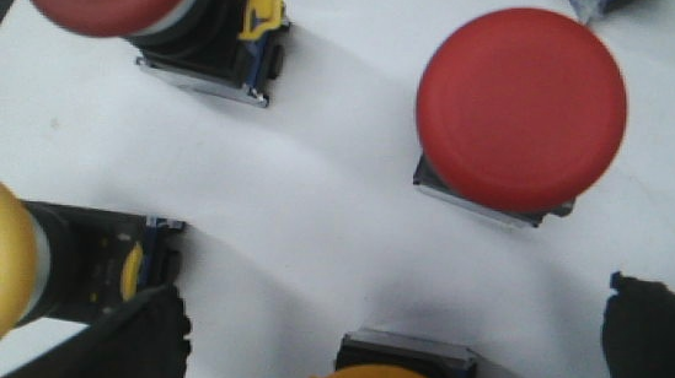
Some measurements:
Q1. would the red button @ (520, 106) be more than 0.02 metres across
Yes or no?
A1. Yes.

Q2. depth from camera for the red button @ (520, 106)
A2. 0.109 metres.

